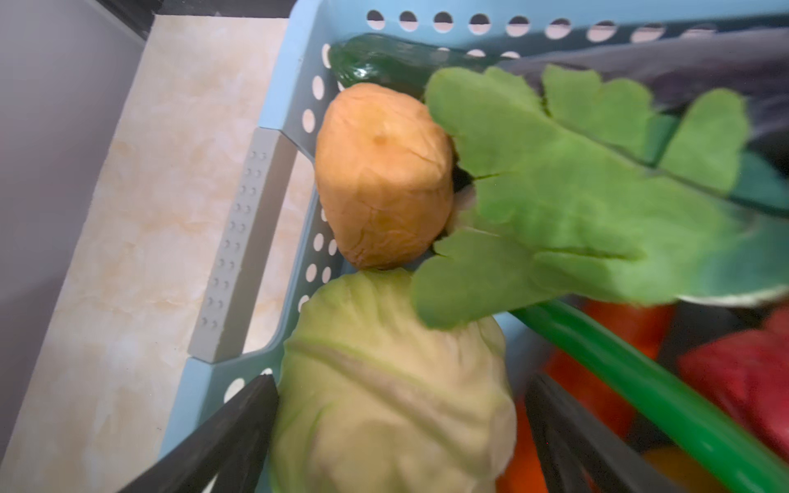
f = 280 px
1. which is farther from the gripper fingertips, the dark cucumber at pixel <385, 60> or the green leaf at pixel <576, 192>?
dark cucumber
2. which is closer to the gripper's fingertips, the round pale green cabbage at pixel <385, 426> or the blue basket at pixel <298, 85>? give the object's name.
round pale green cabbage
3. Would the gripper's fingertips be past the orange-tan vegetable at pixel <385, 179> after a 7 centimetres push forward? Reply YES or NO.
YES.
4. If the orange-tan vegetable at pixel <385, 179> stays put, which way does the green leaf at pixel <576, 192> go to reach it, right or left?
left
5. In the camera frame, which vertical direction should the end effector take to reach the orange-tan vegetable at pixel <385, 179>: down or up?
up
